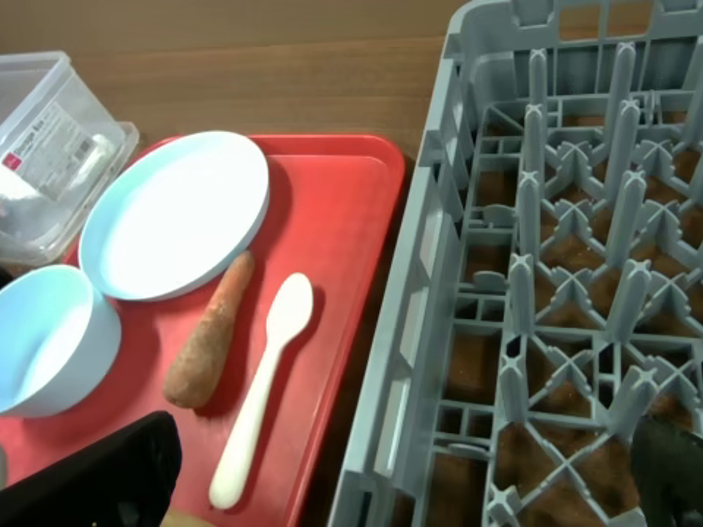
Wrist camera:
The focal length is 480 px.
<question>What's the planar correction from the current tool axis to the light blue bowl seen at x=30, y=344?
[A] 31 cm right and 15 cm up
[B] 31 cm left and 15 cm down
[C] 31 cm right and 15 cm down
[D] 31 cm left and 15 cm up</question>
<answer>B</answer>
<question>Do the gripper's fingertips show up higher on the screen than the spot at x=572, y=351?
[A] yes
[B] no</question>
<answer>B</answer>
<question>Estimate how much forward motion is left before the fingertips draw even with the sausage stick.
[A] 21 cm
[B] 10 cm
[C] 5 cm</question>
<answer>A</answer>
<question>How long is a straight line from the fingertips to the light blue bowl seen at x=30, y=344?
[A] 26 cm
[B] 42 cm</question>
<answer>B</answer>
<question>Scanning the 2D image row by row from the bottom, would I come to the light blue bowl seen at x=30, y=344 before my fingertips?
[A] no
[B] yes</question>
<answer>A</answer>
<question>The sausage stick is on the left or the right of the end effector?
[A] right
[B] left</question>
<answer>B</answer>
